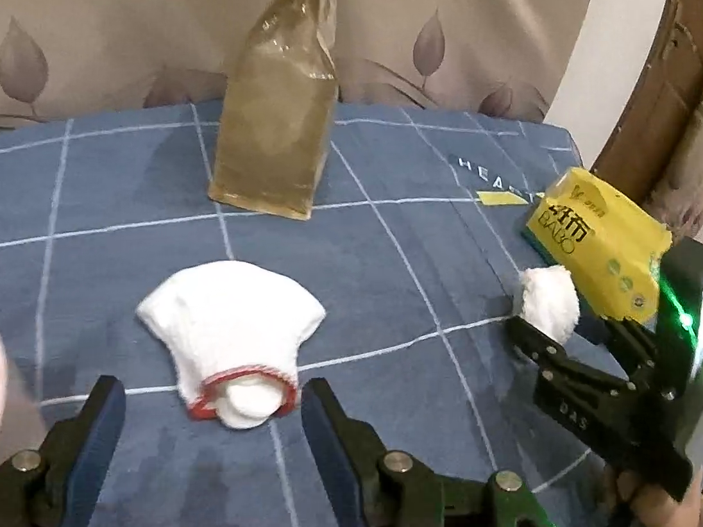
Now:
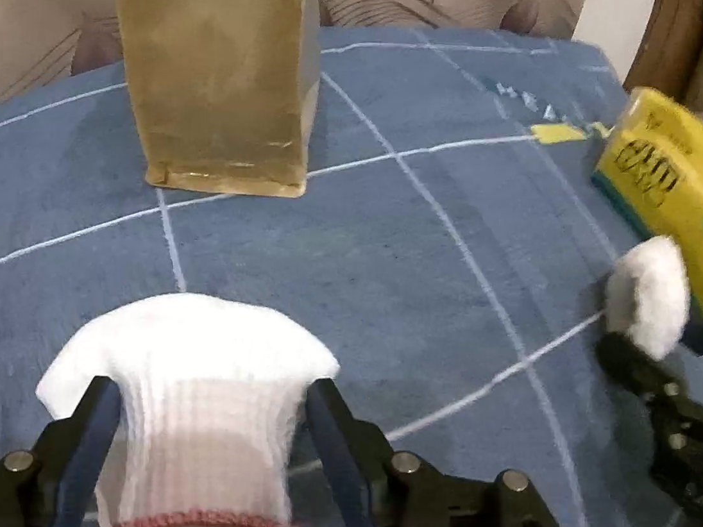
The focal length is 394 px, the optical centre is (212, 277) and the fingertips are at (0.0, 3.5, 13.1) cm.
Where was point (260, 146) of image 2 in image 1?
[289, 185]
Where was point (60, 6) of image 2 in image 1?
[147, 54]
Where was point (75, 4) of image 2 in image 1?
[159, 55]
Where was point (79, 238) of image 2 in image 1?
[163, 225]
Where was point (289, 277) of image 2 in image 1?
[297, 263]
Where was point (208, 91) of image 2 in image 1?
[267, 147]
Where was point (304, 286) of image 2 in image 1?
[307, 269]
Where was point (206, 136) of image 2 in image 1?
[257, 174]
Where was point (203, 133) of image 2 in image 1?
[256, 171]
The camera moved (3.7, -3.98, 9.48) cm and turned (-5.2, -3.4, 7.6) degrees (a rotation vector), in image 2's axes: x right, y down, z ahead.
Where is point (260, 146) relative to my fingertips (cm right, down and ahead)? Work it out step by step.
In image 1: (289, 185)
Lens distortion: small
Without the rotation = (289, 185) rotated by (5.2, 3.4, -7.6) degrees = (300, 134)
Shift in x = 300 - 260 = 40 px
Pixels from centre = 300 - 212 = 88 px
Depth = (focal length · move right - pixels from centre · move ahead) / shift = (394 · 3.7 - 88 · 9.48) / 40 = (1457.8 - 834.24) / 40 = 623.56 / 40 = 15.6 cm
Right of the camera ≈ 2.0 cm
Down from the camera ≈ -5.5 cm
Offset = (right, down, depth) - fingertips = (2.0, -5.5, 15.6) - (0.0, 3.5, 13.1) = (2.0, -9.0, 2.5) cm
Is that point where the fingertips would close? no
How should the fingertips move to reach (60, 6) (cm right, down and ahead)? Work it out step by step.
In image 1: (147, 54)
Lens distortion: too large to triangulate
Depth ≈ 21.7 cm
Right of the camera ≈ -10.9 cm
Down from the camera ≈ -19.4 cm
Offset = (right, down, depth) - fingertips = (-10.9, -19.4, 21.7) - (0.0, 3.5, 13.1) = (-10.9, -22.9, 8.6) cm
Is that point where the fingertips would close? no
